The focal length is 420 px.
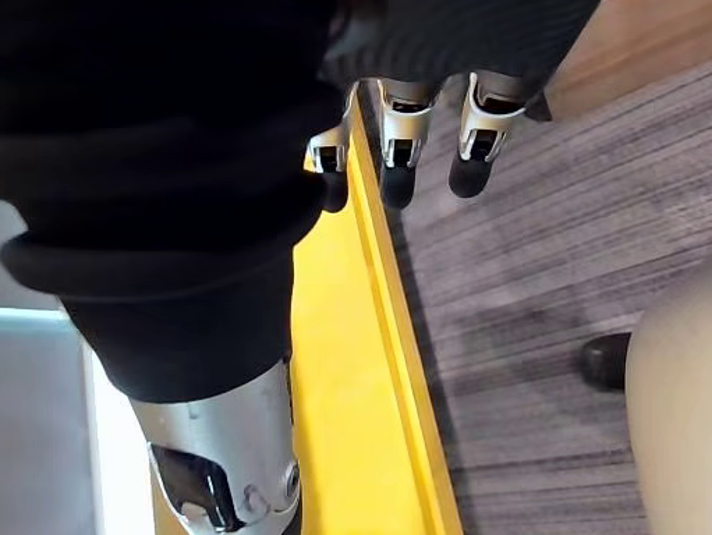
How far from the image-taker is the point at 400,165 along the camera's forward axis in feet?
0.59

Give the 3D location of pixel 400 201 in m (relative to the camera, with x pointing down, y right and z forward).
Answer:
(-0.031, 0.021, 0.207)

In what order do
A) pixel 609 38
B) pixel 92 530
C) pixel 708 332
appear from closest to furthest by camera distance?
pixel 708 332 < pixel 609 38 < pixel 92 530

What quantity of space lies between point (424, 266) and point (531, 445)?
29.5 centimetres

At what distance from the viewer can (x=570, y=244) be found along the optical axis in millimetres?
597

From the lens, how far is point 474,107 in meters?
0.14

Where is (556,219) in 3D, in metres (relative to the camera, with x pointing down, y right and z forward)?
(-0.065, 0.277, 0.612)

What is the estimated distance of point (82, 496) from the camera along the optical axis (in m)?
0.79

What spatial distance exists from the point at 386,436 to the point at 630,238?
15.85 inches

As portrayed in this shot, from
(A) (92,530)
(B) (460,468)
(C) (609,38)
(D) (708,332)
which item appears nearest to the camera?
(D) (708,332)

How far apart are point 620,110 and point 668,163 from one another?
93 millimetres

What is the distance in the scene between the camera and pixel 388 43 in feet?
0.23

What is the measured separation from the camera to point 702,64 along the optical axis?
0.55 metres

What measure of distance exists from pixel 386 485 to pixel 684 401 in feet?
1.17

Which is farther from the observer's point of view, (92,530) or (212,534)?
(92,530)

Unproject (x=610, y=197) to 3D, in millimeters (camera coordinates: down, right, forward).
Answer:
(-91, 335, 588)

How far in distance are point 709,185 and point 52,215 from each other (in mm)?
682

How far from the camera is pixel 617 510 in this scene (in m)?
0.51

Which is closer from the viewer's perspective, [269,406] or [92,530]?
[269,406]

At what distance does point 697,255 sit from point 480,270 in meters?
0.25

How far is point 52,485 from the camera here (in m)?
0.75

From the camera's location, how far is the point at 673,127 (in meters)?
0.57

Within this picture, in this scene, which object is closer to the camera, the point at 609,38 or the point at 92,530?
the point at 609,38
